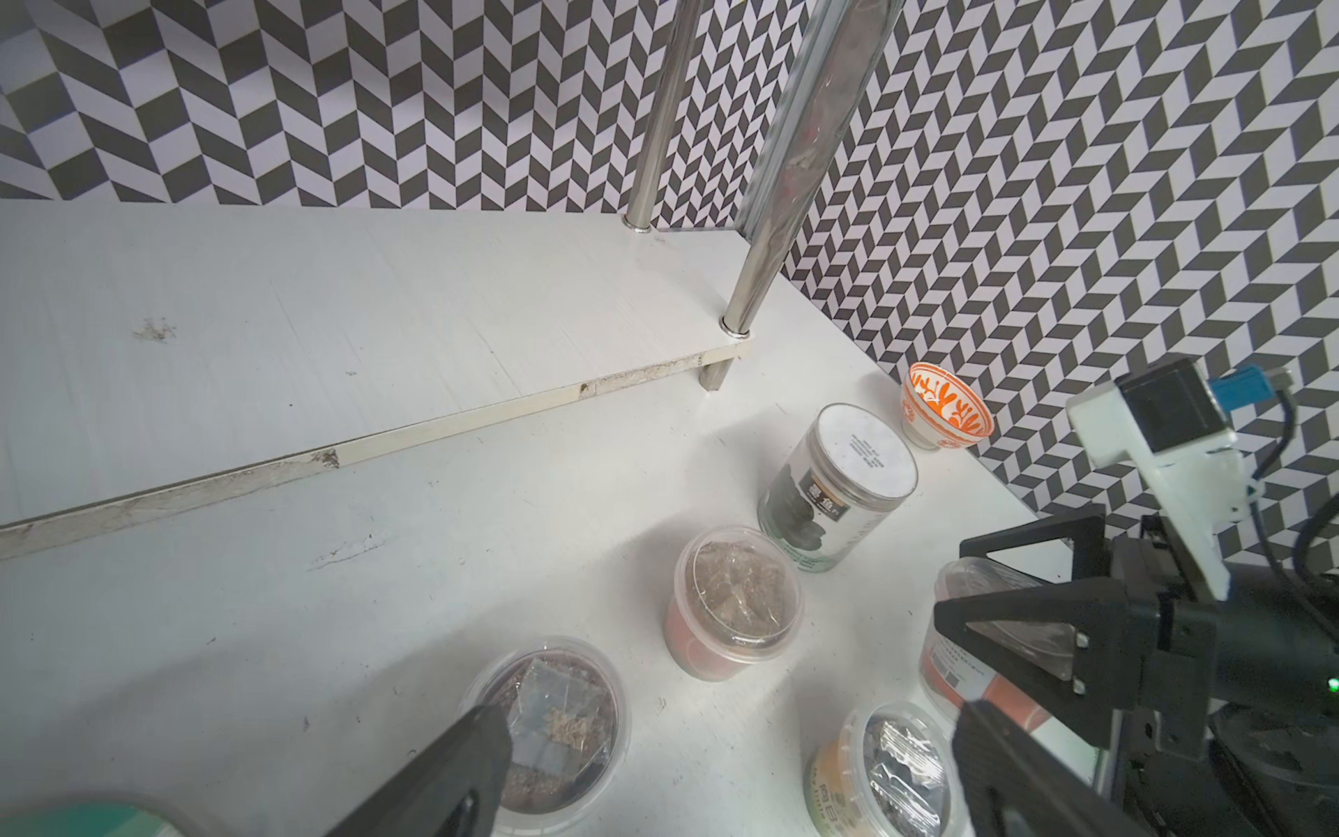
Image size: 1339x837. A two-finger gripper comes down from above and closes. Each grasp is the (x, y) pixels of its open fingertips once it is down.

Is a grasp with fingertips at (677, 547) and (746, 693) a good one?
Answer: Yes

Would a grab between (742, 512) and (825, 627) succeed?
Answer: No

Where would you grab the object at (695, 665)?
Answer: [[674, 550], [778, 668]]

